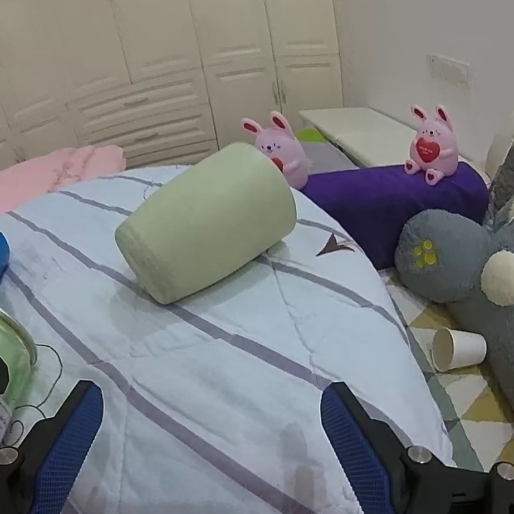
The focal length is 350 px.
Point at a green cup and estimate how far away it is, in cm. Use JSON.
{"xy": [206, 222], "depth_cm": 19.7}
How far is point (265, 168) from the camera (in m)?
0.202
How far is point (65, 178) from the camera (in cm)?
113.1
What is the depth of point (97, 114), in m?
1.657
